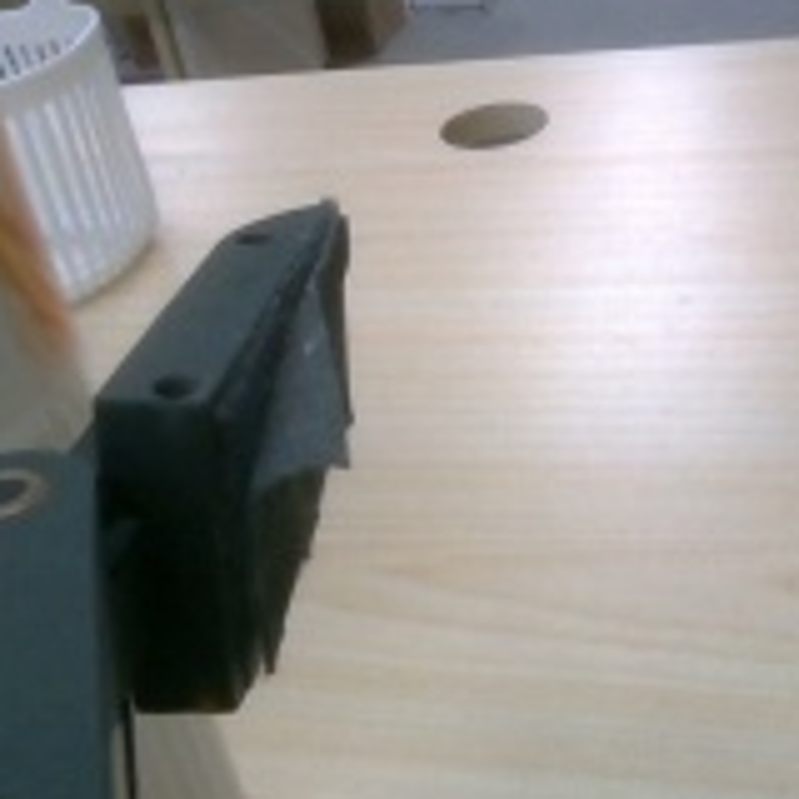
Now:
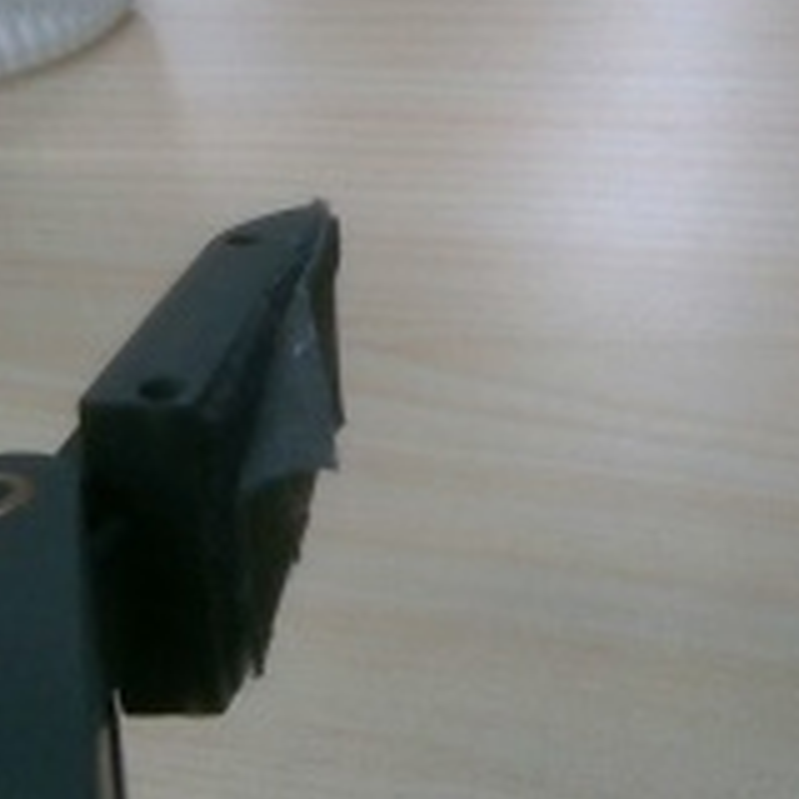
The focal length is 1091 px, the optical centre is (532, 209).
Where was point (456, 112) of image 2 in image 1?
[447, 332]
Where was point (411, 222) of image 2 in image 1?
[415, 446]
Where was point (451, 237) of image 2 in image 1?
[450, 459]
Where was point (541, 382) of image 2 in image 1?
[534, 597]
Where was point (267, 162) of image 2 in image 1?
hidden
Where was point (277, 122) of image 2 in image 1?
hidden
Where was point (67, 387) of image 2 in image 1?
hidden
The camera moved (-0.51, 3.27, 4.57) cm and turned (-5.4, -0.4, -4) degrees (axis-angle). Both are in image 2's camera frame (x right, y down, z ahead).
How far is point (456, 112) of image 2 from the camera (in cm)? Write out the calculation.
In image 1: (447, 332)
Lens distortion: small
Corrected for the turn = (447, 332) rotated by (5.4, 0.4, 4) degrees = (450, 223)
Parallax in y = 223 - 112 = 111 px
Pixels from centre = 223 - 209 = 14 px
Depth = (focal length * move down - pixels from centre * move ahead) / parallax = (1091 * 3.27 - 14 * 4.57) / 111 = (3567.57 - 63.98) / 111 = 3503.59 / 111 = 31.6 cm
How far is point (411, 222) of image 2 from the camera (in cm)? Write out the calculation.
In image 1: (415, 446)
Lens distortion: small
Corrected for the turn = (415, 446) rotated by (5.4, 0.4, 4) degrees = (412, 332)
Parallax in y = 332 - 222 = 110 px
Pixels from centre = 332 - 209 = 123 px
Depth = (focal length * move down - pixels from centre * move ahead) / parallax = (1091 * 3.27 - 123 * 4.57) / 110 = (3567.57 - 562.11) / 110 = 3005.46 / 110 = 27.3 cm
